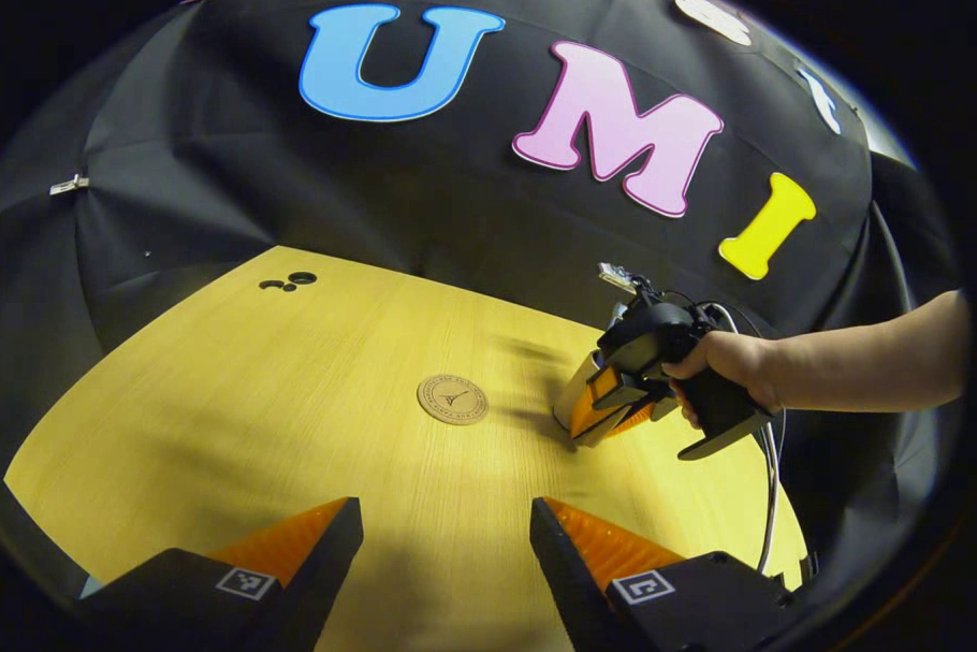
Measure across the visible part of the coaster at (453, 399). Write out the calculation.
Real size: about 9.0 cm
Edge pixels: (418, 388), (486, 411)
Apparent size = sqrt((486 - 418)^2 + (411 - 388)^2) = 72 px
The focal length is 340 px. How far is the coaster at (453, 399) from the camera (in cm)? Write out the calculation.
Depth = focal length * real size / apparent size = 340 * 9.0 / 72 = 42.5 cm
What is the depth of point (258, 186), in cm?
50.6
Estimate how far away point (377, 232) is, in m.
0.61
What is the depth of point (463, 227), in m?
0.59
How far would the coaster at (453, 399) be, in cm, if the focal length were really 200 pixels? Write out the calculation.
Depth = focal length * real size / apparent size = 200 * 9.0 / 72 = 25.0 cm
